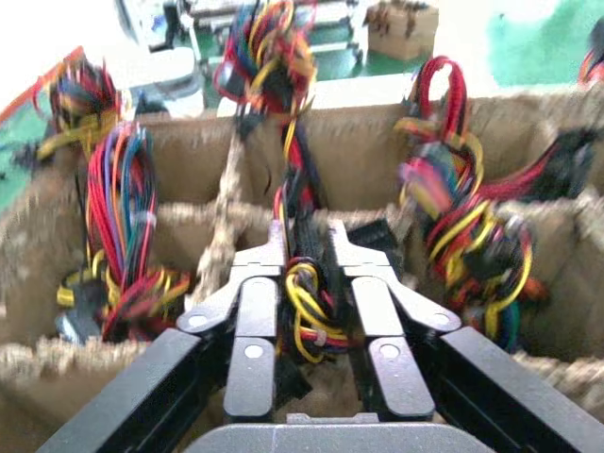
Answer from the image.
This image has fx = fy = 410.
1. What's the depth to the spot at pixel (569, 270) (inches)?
8.2 in
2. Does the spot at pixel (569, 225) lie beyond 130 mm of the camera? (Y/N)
Y
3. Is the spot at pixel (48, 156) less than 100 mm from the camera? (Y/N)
N
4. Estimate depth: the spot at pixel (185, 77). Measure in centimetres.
223.8 cm
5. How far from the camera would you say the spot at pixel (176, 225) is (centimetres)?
22.2 cm
